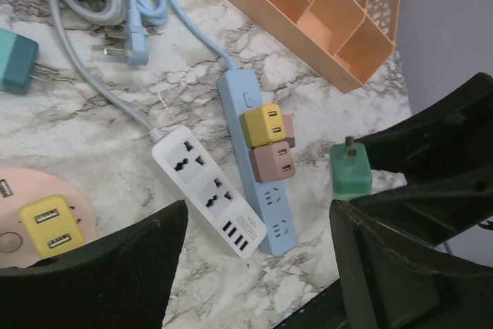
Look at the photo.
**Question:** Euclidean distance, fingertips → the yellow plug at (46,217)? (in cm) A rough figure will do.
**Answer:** 14

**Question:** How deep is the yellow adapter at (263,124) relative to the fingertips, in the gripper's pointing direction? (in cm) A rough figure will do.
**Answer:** 16

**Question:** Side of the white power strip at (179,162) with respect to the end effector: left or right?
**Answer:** left

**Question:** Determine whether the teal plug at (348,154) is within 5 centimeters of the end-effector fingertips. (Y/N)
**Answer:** N.

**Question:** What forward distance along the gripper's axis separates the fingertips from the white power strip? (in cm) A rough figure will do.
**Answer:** 11

